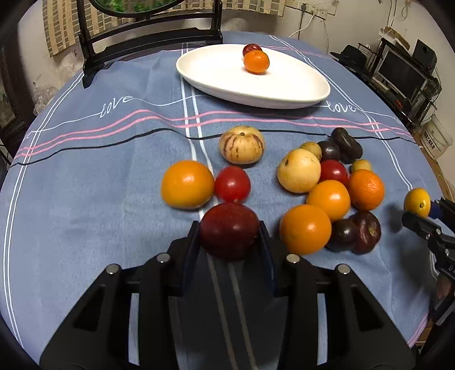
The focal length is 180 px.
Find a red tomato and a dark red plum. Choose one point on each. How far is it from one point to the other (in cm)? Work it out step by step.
Red tomato: at (232, 184), depth: about 12.7 cm
Dark red plum: at (229, 230), depth: about 9.5 cm
Offset in the image plane: about 2.5 cm
Depth offset = 12.7 - 9.5 = 3.2 cm
Distance = sqrt(offset in the image plane^2 + depth offset^2) = sqrt(2.5^2 + 3.2^2) = 4.1 cm
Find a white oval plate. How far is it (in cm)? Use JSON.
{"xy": [216, 73], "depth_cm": 25.4}
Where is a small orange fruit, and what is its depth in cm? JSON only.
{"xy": [256, 61], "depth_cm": 24.2}
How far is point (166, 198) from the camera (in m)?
0.118
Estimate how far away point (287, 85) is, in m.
0.252
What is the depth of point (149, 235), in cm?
11.9
